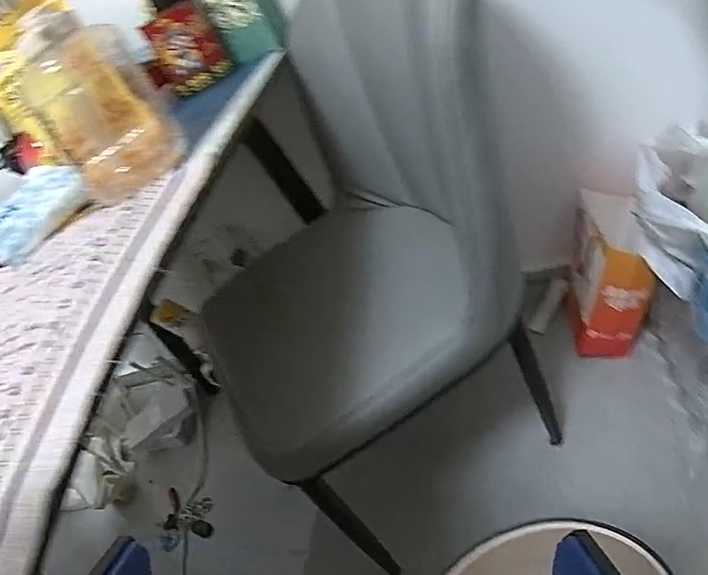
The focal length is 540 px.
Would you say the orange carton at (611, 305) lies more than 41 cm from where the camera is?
yes

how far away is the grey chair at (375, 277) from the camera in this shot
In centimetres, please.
Roughly 74.9 cm.

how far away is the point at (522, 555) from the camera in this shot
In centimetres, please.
43.8 cm from the camera.

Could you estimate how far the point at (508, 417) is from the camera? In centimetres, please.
Maybe 99.1 cm.

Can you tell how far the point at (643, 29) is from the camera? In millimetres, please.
It's about 760 mm away.

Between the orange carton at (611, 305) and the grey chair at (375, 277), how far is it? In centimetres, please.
Somewhere around 46.8 cm.

